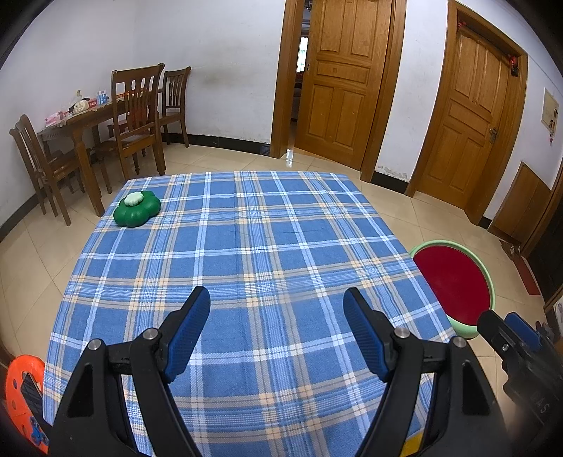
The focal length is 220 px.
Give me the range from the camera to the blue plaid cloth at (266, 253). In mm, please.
304 mm from the camera.
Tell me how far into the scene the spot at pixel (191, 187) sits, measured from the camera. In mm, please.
About 424 mm.
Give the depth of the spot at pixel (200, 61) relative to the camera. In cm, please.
It's about 152.7 cm away.
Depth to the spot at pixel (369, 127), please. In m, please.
1.686 m from the camera.
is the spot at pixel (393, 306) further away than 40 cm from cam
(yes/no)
no
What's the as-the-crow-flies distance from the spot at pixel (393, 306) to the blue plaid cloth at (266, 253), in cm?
Somewhere around 19.1 cm.
